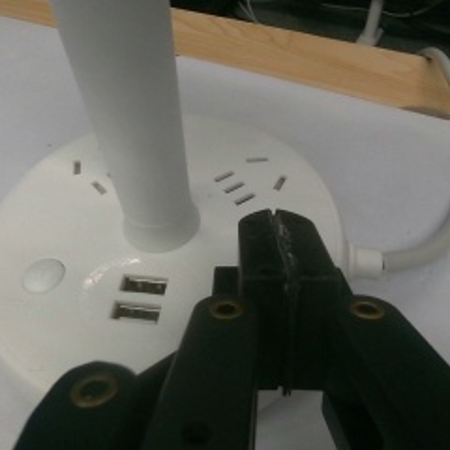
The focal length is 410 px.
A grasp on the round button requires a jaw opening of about 1.1 cm.
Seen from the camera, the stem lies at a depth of 8.8 cm.
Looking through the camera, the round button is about 12.0 cm away.
